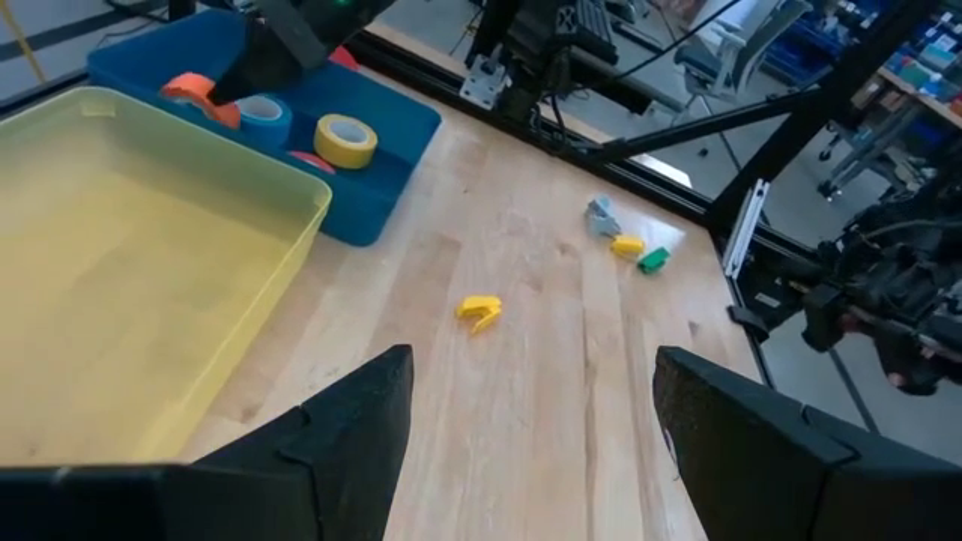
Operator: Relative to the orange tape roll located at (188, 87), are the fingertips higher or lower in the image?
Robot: In the image, the fingertips appear lower than the orange tape roll located at (188, 87).
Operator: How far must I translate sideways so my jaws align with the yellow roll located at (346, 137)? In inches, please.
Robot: Around 6.0 inches to the left.
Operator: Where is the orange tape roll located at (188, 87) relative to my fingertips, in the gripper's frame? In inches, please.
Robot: Shift 10.0 inches to the left, 2.6 inches up and 12.8 inches forward.
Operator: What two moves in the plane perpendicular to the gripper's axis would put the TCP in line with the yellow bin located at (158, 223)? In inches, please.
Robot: The alignment correction needed for the yellow bin located at (158, 223) in the end effector's frame is 10.2 inches to the left and 1.3 inches down.
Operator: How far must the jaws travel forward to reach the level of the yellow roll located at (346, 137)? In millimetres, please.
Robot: Around 417 millimetres forward.
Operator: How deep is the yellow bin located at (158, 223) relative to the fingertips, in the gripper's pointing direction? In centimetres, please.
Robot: It's 25.9 centimetres.
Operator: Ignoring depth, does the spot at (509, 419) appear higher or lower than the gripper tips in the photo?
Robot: The spot at (509, 419) is lower in the photo.
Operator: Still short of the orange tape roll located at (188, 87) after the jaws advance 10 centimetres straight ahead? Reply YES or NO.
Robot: YES
